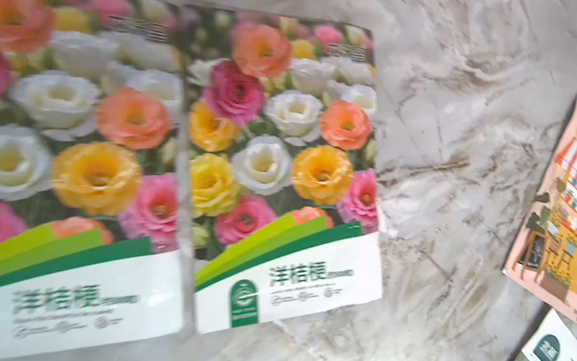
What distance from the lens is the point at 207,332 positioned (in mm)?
231

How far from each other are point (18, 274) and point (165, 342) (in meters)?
0.075

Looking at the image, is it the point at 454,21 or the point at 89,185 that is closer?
the point at 89,185

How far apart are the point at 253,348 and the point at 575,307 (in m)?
0.265

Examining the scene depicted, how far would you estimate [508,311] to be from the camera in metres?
0.264

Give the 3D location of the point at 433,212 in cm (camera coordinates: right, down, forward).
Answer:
(10.6, 2.2, 25.3)

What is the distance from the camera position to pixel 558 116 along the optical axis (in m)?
0.273

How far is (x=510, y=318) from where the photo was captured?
0.264 metres

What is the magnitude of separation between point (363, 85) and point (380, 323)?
6.01 inches

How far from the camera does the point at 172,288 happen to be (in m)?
0.227

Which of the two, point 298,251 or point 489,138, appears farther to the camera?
point 489,138

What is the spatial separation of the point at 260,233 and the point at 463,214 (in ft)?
0.484

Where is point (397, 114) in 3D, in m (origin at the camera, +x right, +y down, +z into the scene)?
(0.077, -0.043, 0.250)

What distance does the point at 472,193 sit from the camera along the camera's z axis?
0.849 feet

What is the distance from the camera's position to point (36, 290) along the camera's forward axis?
21.8 centimetres

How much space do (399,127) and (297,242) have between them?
0.101 m

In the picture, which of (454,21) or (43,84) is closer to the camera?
(43,84)

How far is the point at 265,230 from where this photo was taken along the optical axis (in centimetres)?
23.6

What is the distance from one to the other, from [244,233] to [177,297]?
0.155 feet

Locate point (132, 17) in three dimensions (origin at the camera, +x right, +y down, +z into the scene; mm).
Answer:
(-80, -83, 227)

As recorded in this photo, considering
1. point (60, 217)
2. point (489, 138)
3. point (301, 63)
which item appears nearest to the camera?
point (60, 217)

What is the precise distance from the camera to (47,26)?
22.1 cm

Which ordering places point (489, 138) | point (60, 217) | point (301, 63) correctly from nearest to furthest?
point (60, 217) → point (301, 63) → point (489, 138)
